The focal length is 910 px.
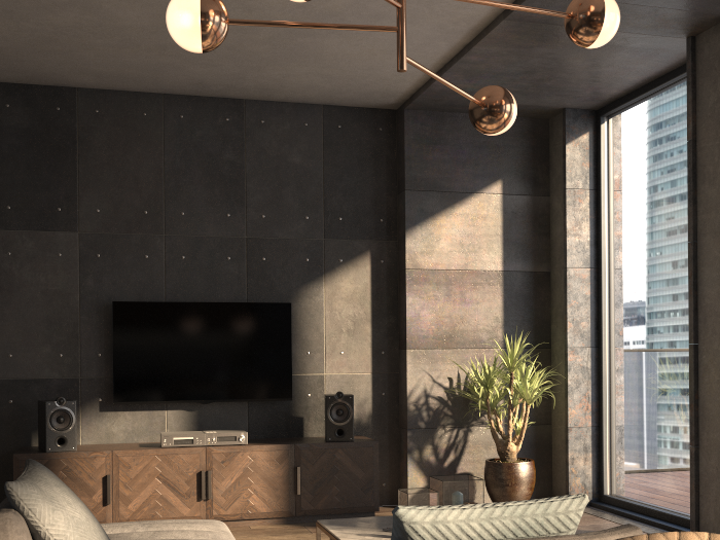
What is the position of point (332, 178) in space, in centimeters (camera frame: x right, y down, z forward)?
(-20, -68, 698)

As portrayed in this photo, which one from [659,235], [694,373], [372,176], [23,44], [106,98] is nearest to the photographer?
[694,373]

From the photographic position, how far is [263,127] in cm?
689

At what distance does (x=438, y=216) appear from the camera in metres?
6.96

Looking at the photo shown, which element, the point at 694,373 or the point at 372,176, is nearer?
the point at 694,373

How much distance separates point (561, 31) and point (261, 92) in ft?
7.55

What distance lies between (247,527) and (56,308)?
2.03 metres

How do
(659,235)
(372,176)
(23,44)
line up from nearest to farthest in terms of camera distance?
(23,44), (659,235), (372,176)

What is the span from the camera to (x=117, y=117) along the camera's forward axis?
6.63 metres

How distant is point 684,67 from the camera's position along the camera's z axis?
5.91 meters

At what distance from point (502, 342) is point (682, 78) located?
89.8 inches

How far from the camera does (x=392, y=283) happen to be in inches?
276

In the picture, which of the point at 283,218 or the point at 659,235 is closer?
the point at 659,235

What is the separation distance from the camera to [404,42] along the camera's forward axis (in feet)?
9.74

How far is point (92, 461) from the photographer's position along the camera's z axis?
585 cm

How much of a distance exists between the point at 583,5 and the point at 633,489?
4188 millimetres

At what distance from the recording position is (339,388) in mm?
6838

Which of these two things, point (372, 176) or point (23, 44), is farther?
point (372, 176)

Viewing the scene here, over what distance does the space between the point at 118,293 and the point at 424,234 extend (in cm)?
228

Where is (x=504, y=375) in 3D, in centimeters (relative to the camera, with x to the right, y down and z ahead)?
(109, 80, 675)

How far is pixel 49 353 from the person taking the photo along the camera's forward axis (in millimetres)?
6354

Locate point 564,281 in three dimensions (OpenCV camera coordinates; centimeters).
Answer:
(155, 9, 685)

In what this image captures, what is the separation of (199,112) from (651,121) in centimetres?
321
